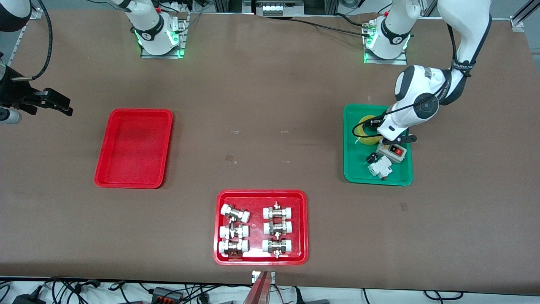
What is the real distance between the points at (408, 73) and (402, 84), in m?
0.032
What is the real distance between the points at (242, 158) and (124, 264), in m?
0.569
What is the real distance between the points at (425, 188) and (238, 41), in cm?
101.9
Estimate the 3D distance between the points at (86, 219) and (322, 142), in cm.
95.9
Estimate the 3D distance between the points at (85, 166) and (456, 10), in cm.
131.9
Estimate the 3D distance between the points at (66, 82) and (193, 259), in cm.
97.3
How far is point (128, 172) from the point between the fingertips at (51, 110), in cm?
42.2
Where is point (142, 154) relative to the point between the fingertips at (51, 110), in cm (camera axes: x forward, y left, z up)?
40.3, -4.9, -11.7
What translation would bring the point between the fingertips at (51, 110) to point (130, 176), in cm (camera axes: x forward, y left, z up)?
37.5, -1.5, -20.1
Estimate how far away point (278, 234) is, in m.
0.984
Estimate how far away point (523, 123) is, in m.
1.155
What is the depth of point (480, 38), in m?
0.694
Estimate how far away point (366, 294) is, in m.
0.951
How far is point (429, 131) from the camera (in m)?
1.151
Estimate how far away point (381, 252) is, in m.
0.992
